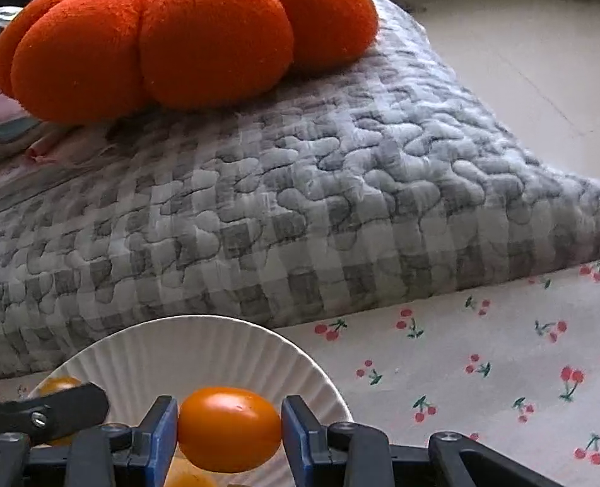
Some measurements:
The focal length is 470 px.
the point at (431, 229) depth value (cm):
24.1
the point at (465, 177) or the point at (97, 235) farther away:
point at (97, 235)
the point at (506, 58) distance from viewpoint (cm):
132.7
